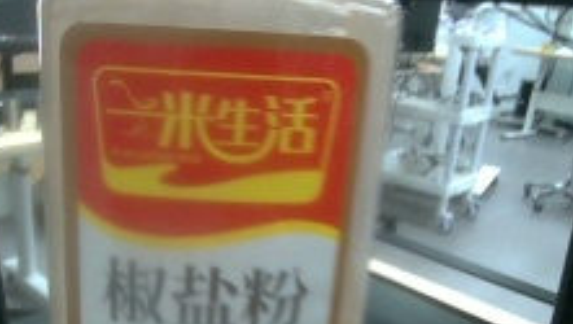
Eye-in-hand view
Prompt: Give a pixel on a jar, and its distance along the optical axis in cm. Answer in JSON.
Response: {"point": [216, 231], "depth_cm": 10.6}

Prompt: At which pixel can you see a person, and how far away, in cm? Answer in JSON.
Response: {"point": null, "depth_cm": null}

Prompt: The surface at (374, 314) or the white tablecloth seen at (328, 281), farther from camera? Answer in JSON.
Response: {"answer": null}

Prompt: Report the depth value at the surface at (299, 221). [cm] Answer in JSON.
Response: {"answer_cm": 10.9}

